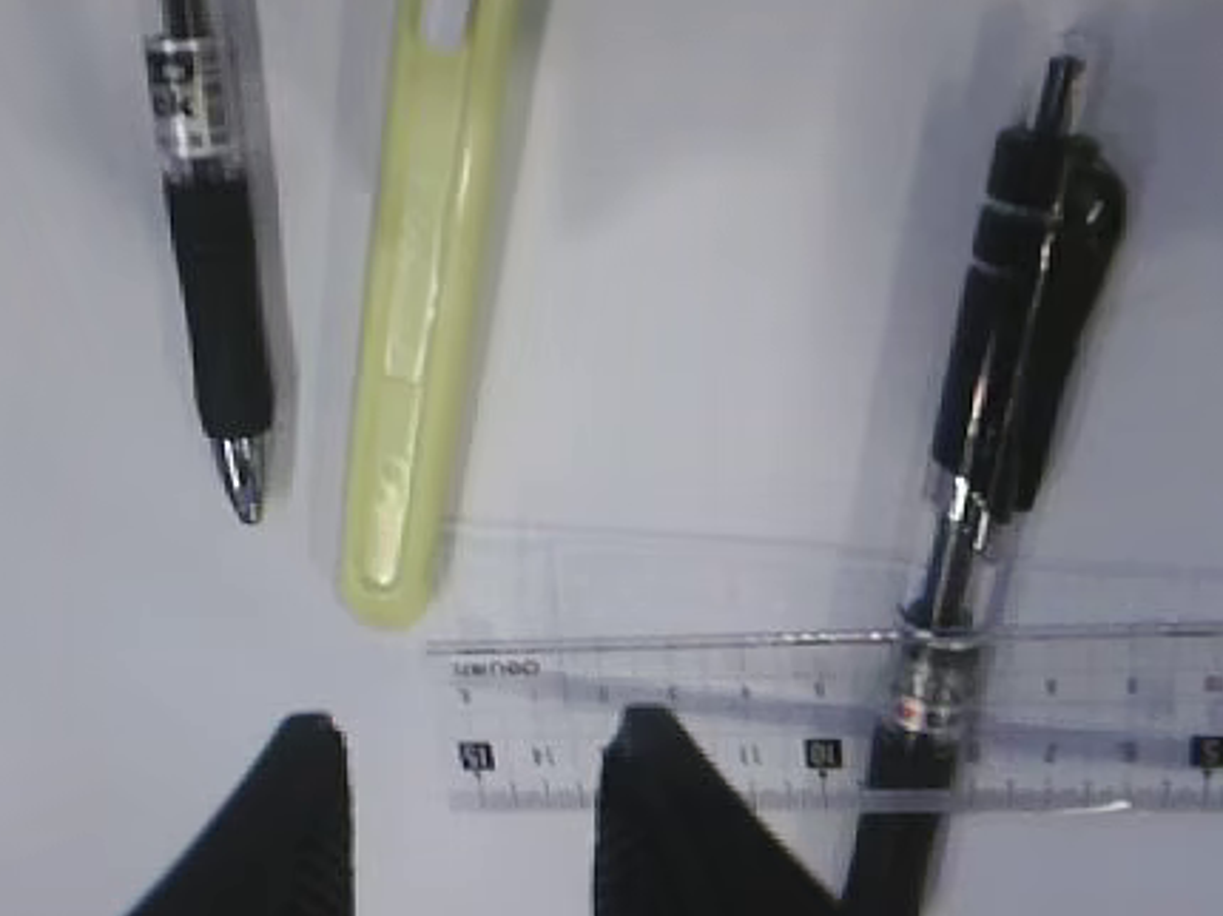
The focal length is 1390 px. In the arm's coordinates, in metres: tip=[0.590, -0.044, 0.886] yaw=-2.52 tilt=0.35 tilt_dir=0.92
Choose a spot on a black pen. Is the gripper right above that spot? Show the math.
Black pen: pixel (1056, 206)
Where the gripper would land: (665, 335)
Error right in the picture ≈ 0.044 m
Error up in the picture ≈ 0.026 m
Picture right, in the arm's axes = (cos(yaw), sin(yaw)) = (cos(-2.52), sin(-2.52)) = (-0.813, -0.582)
Picture up, in the arm's axes = (-sin(yaw), cos(yaw)) = (0.582, -0.813)
Move = error right × picture right + error up × picture up = 0.044 × (-0.813, -0.582) + 0.026 × (0.582, -0.813) = (-0.021, -0.047) m
Target = tip + move = (0.590, -0.044) + (-0.021, -0.047) = (0.569, -0.091) m
Distance to move = √((-0.021)² + (-0.047)²) = 0.051 m
Lined up (within 0.02 m)? 0.051 ≥ 0.02, so no
